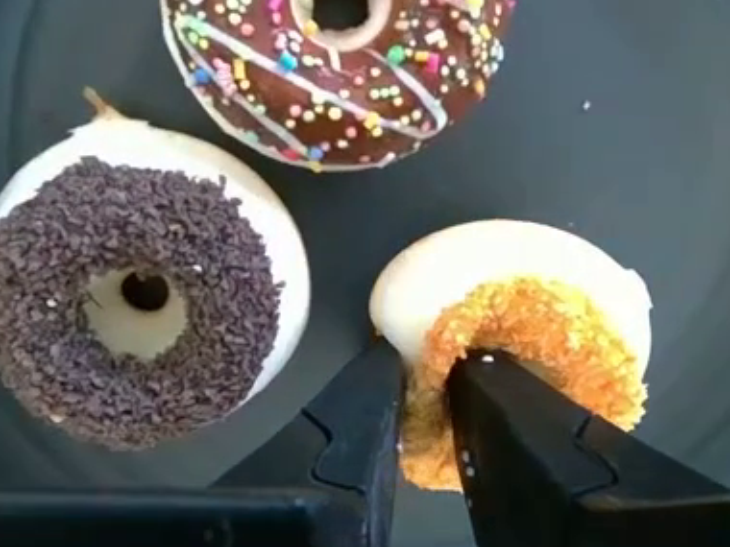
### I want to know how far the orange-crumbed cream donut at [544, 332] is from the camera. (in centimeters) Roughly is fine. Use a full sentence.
Seen from the camera, the orange-crumbed cream donut at [544, 332] lies at a depth of 9 centimeters.

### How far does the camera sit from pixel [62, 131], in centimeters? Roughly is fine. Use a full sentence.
The estimated depth of pixel [62, 131] from the camera is 9 centimeters.

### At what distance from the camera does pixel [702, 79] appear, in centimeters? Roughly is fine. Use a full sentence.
From where the picture was taken, pixel [702, 79] is about 11 centimeters away.

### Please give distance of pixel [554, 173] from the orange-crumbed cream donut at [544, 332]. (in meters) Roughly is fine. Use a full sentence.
From pixel [554, 173] to the orange-crumbed cream donut at [544, 332] it is 0.04 meters.

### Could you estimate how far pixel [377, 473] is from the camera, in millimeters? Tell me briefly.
Looking through the camera, pixel [377, 473] is about 64 millimeters away.

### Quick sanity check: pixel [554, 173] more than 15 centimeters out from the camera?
nope

